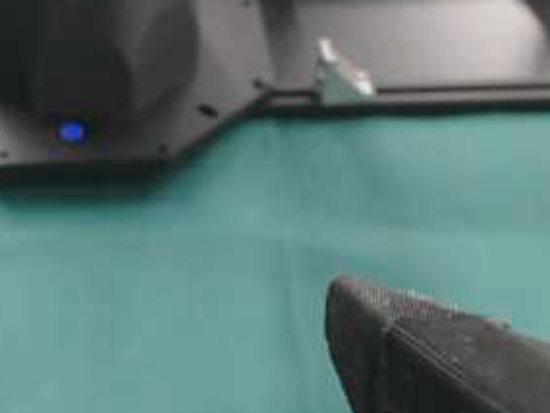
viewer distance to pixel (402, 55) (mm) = 756
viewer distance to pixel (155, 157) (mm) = 634
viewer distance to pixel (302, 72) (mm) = 735
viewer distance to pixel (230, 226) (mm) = 624
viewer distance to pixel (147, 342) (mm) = 559
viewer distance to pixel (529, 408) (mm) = 112
